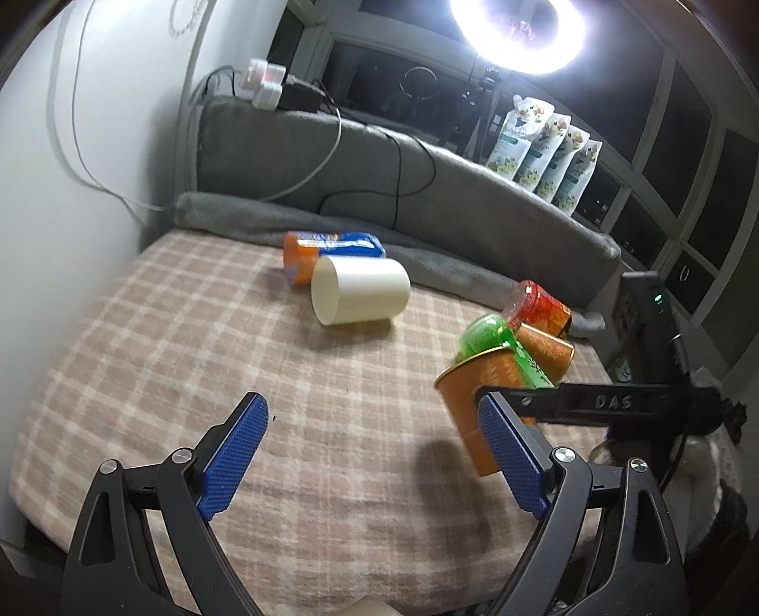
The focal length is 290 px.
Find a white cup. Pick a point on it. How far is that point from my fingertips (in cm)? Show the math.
Where the fingertips would meet: at (373, 391), depth ≈ 13.1 cm
White cup: at (351, 289), depth ≈ 28.1 cm
Ahead = object depth − fingertip depth = 28.1 − 13.1 = 15.0 cm
Right of the fingertips ≈ -2.1 cm
Down from the fingertips ≈ -6.0 cm
Distance = √(ahead² + right² + down²) = √(15.0² + (-2.1)² + (-6.0)²) = 16.3 cm
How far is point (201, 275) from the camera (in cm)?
30.8
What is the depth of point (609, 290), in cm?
49.9
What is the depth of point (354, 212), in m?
0.428
